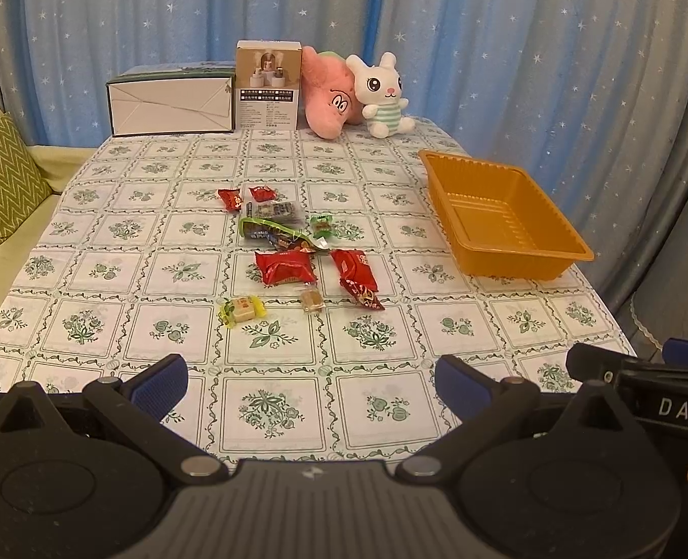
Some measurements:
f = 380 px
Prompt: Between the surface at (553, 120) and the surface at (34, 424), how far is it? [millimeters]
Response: 1252 mm

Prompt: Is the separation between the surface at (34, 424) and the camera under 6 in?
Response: yes

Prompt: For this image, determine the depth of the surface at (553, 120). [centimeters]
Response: 95.0 cm

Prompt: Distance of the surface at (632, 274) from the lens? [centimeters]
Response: 114.0 cm

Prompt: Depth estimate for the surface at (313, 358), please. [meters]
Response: 0.350 m

